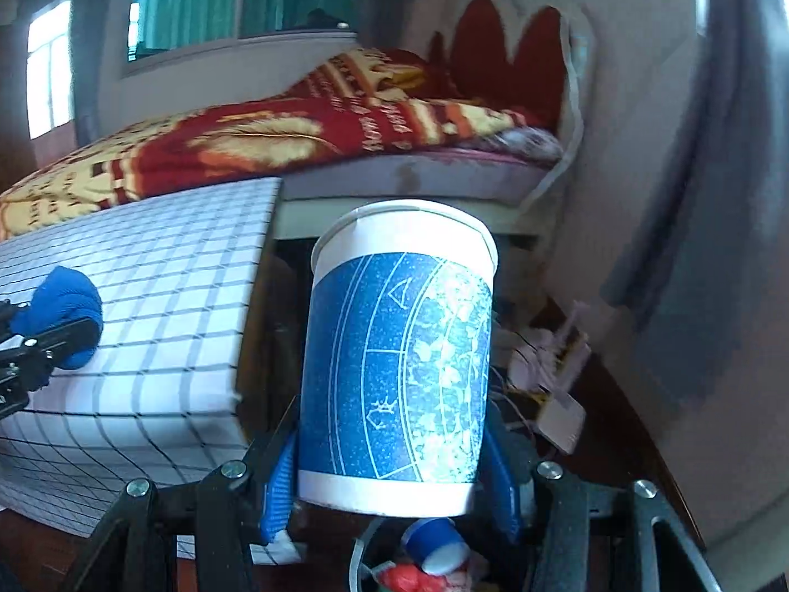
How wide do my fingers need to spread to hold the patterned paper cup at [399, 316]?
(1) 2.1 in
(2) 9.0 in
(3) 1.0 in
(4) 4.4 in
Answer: (1)
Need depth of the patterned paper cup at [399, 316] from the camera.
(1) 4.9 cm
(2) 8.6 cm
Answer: (2)
